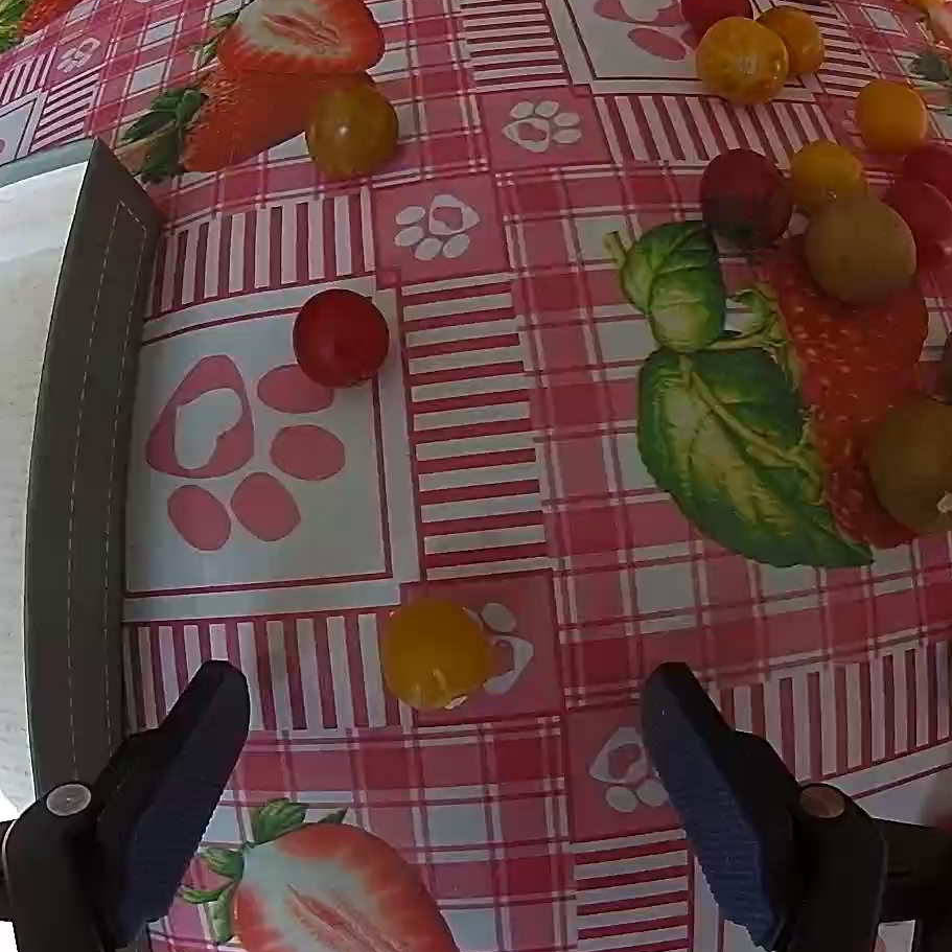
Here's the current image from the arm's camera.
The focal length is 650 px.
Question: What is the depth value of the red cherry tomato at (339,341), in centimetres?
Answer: Roughly 12.2 cm.

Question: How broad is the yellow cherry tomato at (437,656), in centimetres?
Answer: Roughly 1.9 cm.

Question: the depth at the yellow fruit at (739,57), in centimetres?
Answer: Roughly 12.0 cm.

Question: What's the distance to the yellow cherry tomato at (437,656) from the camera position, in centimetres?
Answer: Roughly 10.9 cm.

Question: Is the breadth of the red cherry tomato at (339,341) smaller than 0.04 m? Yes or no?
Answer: Yes.

